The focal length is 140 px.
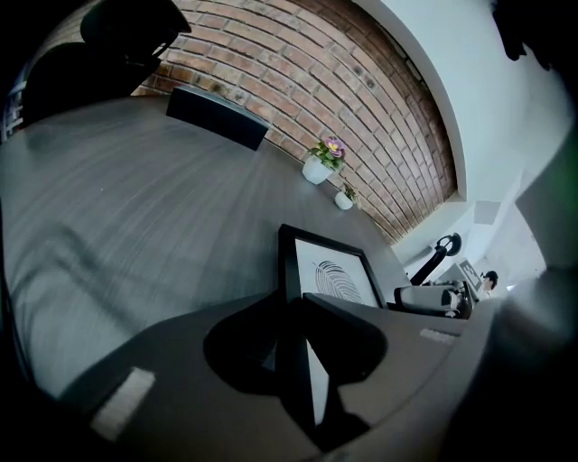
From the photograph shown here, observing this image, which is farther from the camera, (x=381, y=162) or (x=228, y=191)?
(x=381, y=162)

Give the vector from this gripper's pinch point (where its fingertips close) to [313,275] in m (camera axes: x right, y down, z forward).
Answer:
(0.016, -0.004, 0.026)

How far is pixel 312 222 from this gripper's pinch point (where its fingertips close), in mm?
142

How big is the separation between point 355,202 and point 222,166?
379mm

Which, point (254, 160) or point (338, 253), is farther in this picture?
point (254, 160)

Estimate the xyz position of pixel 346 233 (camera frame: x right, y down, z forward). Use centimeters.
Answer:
(13.1, 1.3, 30.6)

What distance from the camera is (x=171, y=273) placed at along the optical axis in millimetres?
69

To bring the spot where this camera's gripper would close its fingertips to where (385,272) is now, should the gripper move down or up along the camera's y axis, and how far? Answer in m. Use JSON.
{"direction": "down", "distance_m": 0.065}

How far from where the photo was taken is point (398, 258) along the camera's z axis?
94.5 cm

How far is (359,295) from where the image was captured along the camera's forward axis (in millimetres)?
139

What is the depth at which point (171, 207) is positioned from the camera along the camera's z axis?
96 millimetres

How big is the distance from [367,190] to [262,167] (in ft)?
1.993

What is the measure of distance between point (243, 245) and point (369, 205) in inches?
31.36

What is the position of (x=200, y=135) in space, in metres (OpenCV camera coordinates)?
(-0.173, -0.177, 0.204)

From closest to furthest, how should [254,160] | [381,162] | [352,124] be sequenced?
[254,160] < [352,124] < [381,162]

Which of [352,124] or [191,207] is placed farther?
[352,124]

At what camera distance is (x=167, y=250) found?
7.6cm

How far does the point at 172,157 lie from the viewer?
0.130 metres

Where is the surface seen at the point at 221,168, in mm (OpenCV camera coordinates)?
(-101, -88, 179)

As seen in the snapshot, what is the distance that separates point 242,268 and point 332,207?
0.324 meters

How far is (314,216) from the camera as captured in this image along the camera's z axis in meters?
0.259

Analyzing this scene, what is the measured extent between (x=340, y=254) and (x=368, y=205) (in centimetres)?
69.4

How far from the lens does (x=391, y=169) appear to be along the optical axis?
0.569 meters

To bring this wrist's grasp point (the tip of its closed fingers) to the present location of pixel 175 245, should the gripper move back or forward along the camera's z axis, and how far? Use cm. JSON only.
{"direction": "back", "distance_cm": 2.8}

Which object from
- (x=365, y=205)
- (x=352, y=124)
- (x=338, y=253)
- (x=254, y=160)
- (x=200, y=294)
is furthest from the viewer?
(x=365, y=205)

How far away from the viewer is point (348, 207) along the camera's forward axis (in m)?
0.419

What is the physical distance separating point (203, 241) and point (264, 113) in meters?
0.524
